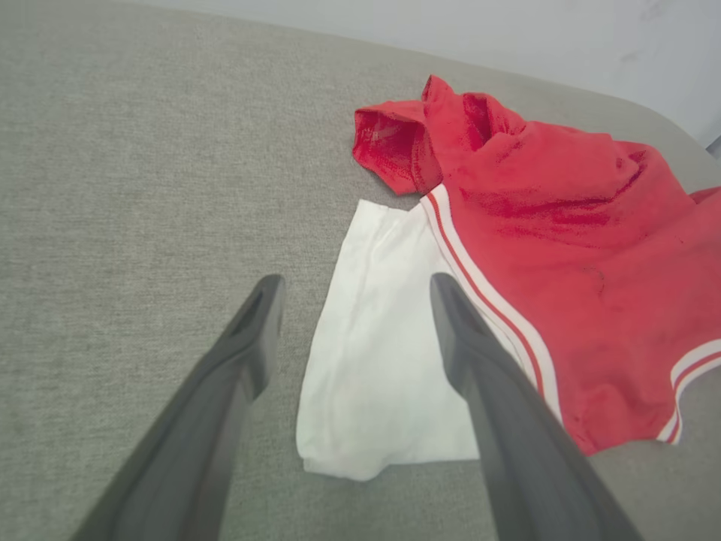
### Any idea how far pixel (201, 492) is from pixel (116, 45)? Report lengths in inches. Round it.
13 in

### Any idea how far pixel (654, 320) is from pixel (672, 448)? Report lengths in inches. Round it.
3 in

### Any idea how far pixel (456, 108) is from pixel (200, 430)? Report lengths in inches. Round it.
10 in

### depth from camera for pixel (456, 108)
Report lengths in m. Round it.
0.26 m

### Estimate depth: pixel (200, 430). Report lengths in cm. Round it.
6 cm

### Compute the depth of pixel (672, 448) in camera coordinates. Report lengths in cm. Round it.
20 cm

